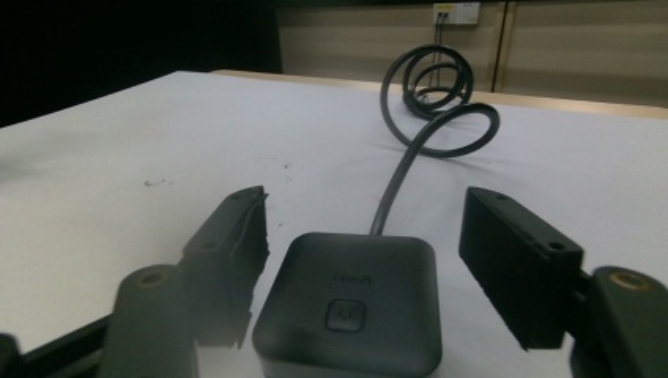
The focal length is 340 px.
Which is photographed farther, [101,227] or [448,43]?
[448,43]

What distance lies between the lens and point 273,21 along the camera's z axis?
131.1cm

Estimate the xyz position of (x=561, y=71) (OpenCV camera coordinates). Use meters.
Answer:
(0.831, -0.426, 1.238)

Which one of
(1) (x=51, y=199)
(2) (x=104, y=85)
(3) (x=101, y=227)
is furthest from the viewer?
(2) (x=104, y=85)

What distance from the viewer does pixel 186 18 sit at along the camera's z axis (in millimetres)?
1026

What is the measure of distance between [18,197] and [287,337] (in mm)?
352

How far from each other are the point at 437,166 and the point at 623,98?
1303mm

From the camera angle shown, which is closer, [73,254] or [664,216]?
[664,216]

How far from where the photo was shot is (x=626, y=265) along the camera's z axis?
0.19m

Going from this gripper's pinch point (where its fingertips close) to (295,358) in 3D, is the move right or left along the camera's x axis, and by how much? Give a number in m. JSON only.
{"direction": "left", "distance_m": 0.021}

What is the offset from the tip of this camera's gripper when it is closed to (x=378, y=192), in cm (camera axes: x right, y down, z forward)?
(2.7, -0.3, 15.8)

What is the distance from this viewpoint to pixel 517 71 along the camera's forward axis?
4.314 feet

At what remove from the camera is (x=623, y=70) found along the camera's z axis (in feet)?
3.74

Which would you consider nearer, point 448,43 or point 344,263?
point 344,263

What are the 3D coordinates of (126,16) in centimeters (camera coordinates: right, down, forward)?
(-54.2, -45.2, 89.1)

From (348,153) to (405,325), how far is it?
236 millimetres

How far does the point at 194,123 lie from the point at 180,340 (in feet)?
1.40

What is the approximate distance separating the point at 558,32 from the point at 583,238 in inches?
51.22

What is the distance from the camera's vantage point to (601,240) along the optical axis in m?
0.21

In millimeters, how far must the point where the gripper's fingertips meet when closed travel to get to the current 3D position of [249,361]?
103

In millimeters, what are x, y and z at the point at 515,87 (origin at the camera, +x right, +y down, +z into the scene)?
(720, -400, 1345)

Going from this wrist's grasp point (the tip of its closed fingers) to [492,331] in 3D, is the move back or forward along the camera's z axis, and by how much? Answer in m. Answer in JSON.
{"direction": "forward", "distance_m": 0.052}

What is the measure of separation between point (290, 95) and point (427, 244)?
0.39 meters

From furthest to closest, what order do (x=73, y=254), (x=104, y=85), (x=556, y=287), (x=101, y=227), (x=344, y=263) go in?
1. (x=104, y=85)
2. (x=101, y=227)
3. (x=73, y=254)
4. (x=344, y=263)
5. (x=556, y=287)

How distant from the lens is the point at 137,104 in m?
0.52

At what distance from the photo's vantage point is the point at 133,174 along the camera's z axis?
33.7cm

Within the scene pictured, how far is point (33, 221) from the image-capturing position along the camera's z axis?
28.2 cm
